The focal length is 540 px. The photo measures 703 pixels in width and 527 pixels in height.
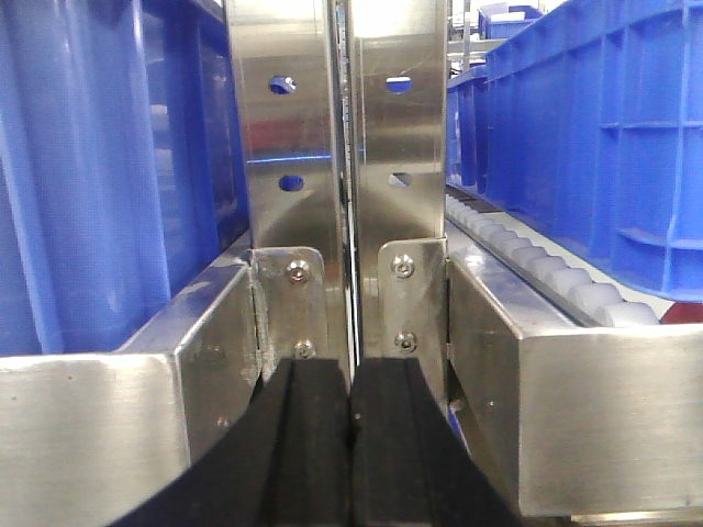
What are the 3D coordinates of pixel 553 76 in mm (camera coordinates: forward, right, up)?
(371, 147, 112)

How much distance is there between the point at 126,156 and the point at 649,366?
21.8cm

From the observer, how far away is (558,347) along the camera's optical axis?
7.41 inches

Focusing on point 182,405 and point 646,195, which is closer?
point 182,405

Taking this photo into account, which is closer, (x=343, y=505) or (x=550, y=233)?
(x=343, y=505)

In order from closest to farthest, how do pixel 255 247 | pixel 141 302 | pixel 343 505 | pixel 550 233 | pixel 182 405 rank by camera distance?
pixel 343 505, pixel 182 405, pixel 141 302, pixel 255 247, pixel 550 233

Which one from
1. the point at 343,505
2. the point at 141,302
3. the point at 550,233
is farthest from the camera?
the point at 550,233

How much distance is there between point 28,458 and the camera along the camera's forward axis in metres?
0.177

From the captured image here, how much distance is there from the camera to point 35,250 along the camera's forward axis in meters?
0.211

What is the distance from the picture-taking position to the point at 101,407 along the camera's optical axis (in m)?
0.177

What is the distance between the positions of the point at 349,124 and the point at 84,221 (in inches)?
5.05

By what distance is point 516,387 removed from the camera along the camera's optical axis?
0.632 ft

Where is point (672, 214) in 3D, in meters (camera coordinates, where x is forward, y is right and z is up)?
(0.243, 0.149, 0.011)

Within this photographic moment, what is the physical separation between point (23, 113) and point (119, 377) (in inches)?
4.10

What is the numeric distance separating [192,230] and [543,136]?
261 mm

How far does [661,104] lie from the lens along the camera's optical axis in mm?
243

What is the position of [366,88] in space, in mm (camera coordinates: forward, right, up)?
(262, 14, 73)

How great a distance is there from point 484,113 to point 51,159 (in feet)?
1.546

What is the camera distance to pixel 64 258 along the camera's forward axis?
217 millimetres

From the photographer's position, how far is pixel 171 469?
17.8cm

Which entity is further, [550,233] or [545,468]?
[550,233]

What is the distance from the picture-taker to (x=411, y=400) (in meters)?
0.090

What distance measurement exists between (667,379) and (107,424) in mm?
189
